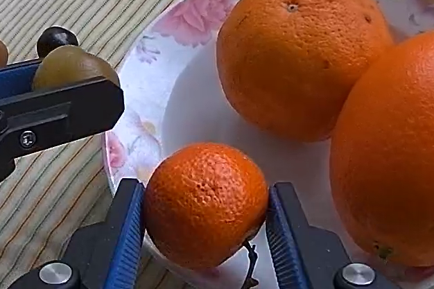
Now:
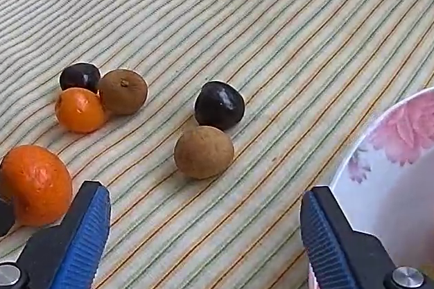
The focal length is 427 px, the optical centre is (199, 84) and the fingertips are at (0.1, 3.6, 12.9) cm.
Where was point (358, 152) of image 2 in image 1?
[145, 39]
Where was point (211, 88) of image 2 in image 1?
[48, 33]
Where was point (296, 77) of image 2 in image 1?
[124, 11]
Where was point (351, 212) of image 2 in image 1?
[139, 88]
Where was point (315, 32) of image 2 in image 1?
out of view
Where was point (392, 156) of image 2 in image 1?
[183, 41]
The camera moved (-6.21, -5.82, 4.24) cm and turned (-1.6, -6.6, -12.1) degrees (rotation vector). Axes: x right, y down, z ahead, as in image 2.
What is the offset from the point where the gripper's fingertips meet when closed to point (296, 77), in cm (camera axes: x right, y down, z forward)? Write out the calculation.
Same point in image 1: (124, 11)
Lens distortion: small
Without the rotation = (124, 11) rotated by (1.6, 6.6, 12.1) degrees = (191, -9)
Shift in x = 191 - 296 = -105 px
Pixels from centre = 191 - 199 = -8 px
Depth = (focal length × move right - pixels from centre × move ahead) / shift = (427 × (-6.21) - (-8) × 4.24) / (-105) = (-2651.67 - (-33.92)) / (-105) = -2617.75 / (-105) = 24.9 cm
Right of the camera = (x - centre x) × depth / focal length = (296 - 199) × 24.9 / 427 = 5.7 cm
Down from the camera = (y - centre y) × depth / focal length = (77 - 84) × 24.9 / 427 = -0.4 cm
Offset = (right, down, depth) - fingertips = (5.7, -0.4, 24.9) - (0.1, 3.6, 12.9) = (5.6, -4.0, 12.0) cm
Would the fingertips close on that exact spot? no
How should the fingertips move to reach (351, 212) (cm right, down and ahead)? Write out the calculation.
Same point in image 1: (139, 88)
Lens distortion: significant, but it mostly cancels in the depth
Without the rotation = (139, 88) rotated by (1.6, 6.6, 12.1) degrees = (190, 69)
Shift in x = 190 - 351 = -161 px
Pixels from centre = 190 - 199 = -9 px
Depth = (focal length × move right - pixels from centre × move ahead) / shift = (427 × (-6.21) - (-9) × 4.24) / (-161) = (-2651.67 - (-38.16)) / (-161) = -2613.51 / (-161) = 16.2 cm
Right of the camera ≈ 6.2 cm
Down from the camera ≈ 5.2 cm
Offset = (right, down, depth) - fingertips = (6.2, 5.2, 16.2) - (0.1, 3.6, 12.9) = (6.1, 1.6, 3.3) cm
Would the fingertips close on that exact spot? no
